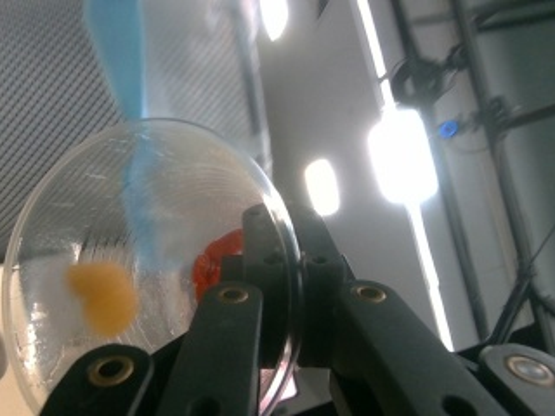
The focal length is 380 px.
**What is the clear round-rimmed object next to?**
The black gripper fingers

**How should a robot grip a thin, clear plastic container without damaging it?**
Grip it gently, using just enough force to keep it from slipping without crushing it.

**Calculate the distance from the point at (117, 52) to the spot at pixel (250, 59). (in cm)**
Looks like 6.5cm.

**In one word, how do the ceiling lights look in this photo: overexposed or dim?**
Overexposed

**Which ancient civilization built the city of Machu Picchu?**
The Inca civilization built Machu Picchu.

